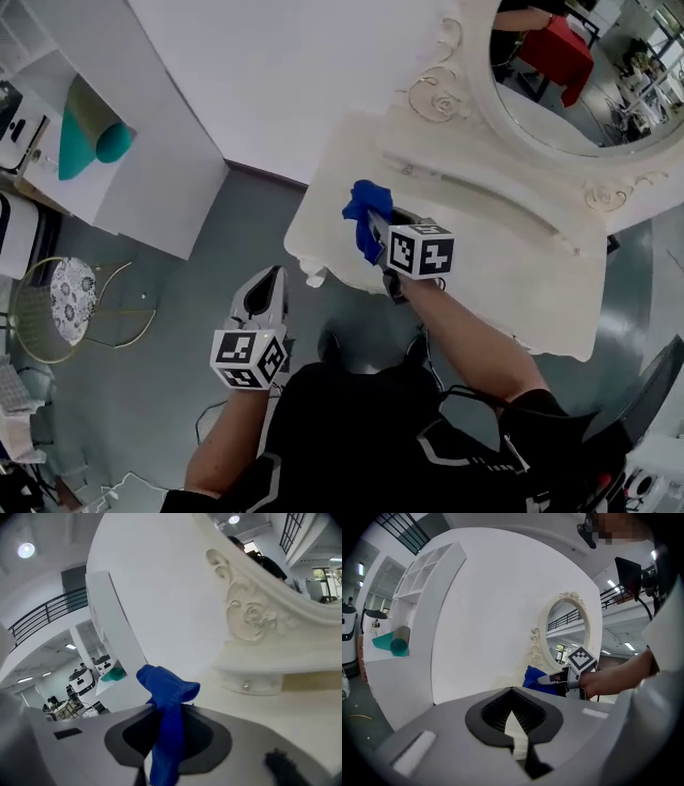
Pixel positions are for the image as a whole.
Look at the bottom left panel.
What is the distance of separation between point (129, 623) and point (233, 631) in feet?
2.924

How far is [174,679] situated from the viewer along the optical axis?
0.343 ft

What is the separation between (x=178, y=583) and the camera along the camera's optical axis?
1.186 ft

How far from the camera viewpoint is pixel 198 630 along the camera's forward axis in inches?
15.76

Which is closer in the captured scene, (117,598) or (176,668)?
(176,668)

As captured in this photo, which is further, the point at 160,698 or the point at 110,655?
the point at 110,655

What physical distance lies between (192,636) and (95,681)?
95.43 inches

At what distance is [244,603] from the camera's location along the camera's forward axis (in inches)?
8.32

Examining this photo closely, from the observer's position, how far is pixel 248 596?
19.7 cm

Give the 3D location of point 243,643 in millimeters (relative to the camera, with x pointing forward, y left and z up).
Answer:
(256, -229, 24)

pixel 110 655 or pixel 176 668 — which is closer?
pixel 176 668

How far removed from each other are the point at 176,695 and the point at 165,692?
14mm

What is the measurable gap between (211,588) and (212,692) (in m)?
0.347

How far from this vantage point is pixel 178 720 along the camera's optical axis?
7.8 cm

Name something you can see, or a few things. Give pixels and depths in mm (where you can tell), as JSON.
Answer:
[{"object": "tabletop", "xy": [319, 715]}, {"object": "cloth", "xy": [169, 702], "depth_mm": 83}]

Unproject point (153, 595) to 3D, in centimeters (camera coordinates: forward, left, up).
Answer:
(49.6, 10.2, 30.9)

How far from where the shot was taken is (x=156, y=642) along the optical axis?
68.9cm

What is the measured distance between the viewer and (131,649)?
2.926 ft
